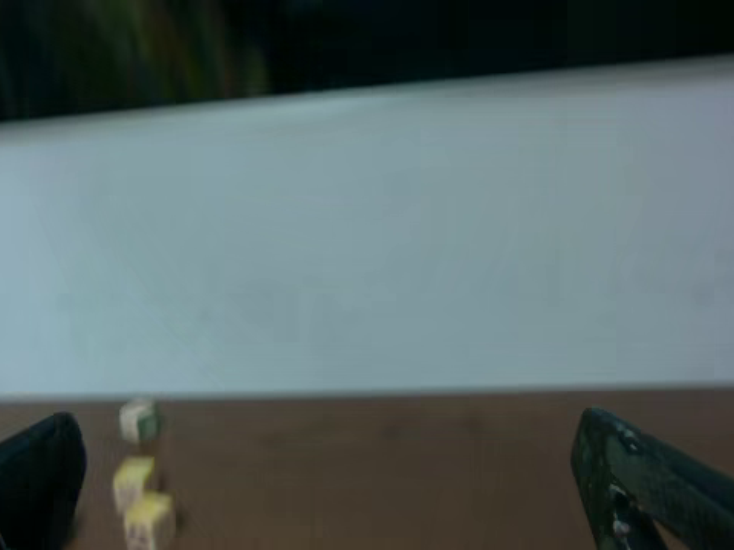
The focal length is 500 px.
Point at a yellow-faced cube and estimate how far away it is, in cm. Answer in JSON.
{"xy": [150, 518], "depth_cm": 40.8}
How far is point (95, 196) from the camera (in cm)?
61.3
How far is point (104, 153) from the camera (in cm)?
60.0
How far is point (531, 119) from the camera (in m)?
0.540
